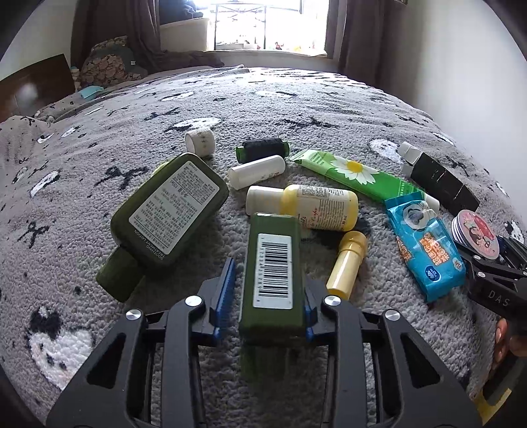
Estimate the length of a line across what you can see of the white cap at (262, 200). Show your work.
Actual size ≈ 2.5 cm
Opposite edges: (246, 199), (280, 203)
Size in pixels = √((280 - 246)² + (203 - 199)²) = 34 px
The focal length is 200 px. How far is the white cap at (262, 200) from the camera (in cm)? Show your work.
Depth = focal length × actual size / size in pixels = 200 × 2.5 / 34 = 14.7 cm
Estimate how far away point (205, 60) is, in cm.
110.3
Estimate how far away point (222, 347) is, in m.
0.089
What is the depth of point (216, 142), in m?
0.248
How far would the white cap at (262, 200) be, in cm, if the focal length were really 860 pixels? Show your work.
Depth = focal length × actual size / size in pixels = 860 × 2.5 / 34 = 63.2 cm
